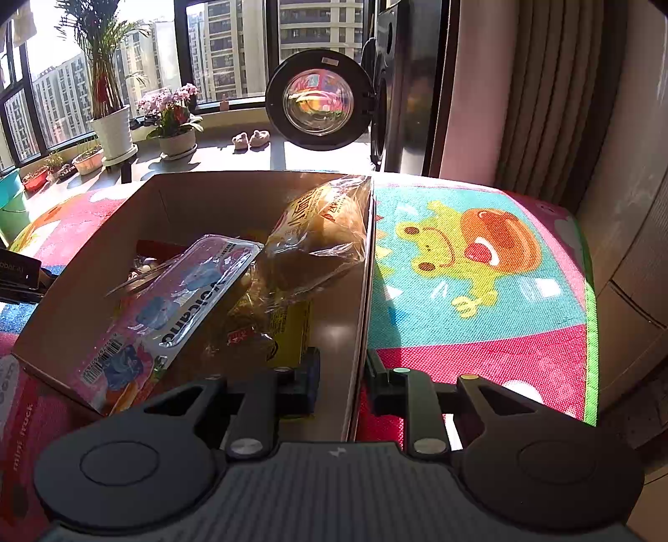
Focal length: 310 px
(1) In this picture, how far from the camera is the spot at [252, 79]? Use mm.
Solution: The depth is 1887 millimetres.
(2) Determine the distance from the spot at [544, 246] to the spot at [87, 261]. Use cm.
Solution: About 38.3 centimetres, straight-line.
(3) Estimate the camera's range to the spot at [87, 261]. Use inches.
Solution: The spot at [87, 261] sits about 6.2 inches away.
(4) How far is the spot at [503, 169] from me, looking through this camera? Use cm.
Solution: Approximately 42.1 centimetres.
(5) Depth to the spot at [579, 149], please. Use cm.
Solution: Approximately 39.1 centimetres.
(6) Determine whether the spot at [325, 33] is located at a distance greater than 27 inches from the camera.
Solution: Yes.
